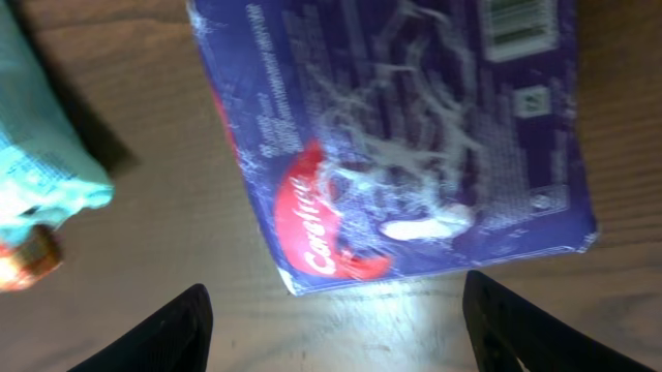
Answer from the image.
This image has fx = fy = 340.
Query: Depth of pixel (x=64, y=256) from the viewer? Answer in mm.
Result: roughly 227 mm
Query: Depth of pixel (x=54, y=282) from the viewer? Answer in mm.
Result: roughly 236 mm
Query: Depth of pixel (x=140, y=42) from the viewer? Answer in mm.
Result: roughly 169 mm
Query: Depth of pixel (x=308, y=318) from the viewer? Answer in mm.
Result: roughly 214 mm
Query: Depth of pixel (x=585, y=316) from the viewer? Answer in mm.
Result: roughly 185 mm
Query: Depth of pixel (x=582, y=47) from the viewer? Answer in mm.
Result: roughly 143 mm
